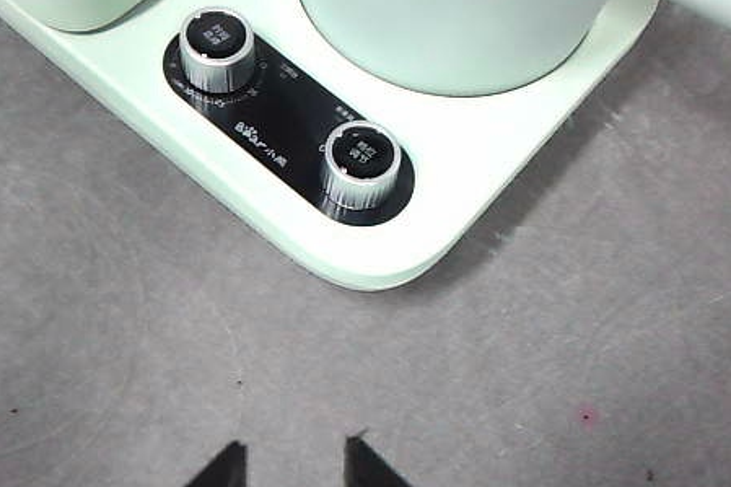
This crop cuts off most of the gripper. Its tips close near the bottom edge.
Input: is the gripper right of the steamer
True or false?
Output: false
Input: how far till the fingertips are even with the steamer
Roughly is fine.
Output: Close to 0.21 m.
Input: Where is the steamer vertically relative to where my hand is pointing, in the wrist camera image? Roughly is fine.
Output: Nudge it 0.07 m up.
